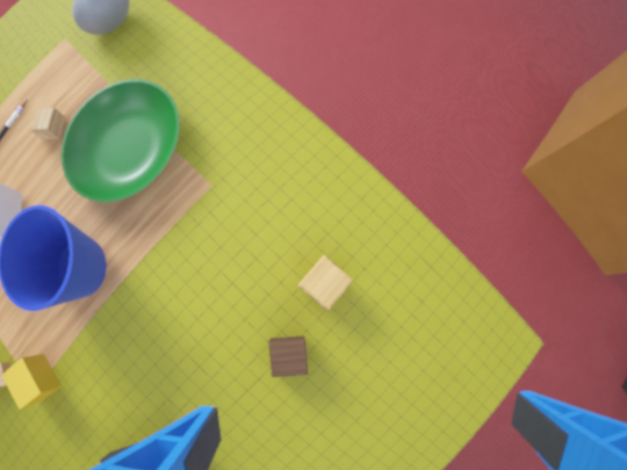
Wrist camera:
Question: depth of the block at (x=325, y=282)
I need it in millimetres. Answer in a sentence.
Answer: The camera is separated from the block at (x=325, y=282) by 278 mm.

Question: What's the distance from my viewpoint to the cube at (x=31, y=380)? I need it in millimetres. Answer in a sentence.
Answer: The depth of the cube at (x=31, y=380) is 240 mm.

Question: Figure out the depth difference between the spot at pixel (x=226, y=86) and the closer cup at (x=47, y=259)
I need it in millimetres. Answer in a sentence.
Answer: Depth-wise, the spot at pixel (x=226, y=86) exceeds the cup at (x=47, y=259) by 61 mm.

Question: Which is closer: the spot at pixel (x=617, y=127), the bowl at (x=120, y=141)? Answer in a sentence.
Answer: In the comparison between the spot at pixel (x=617, y=127) and the bowl at (x=120, y=141), the closer to the camera is the bowl at (x=120, y=141).

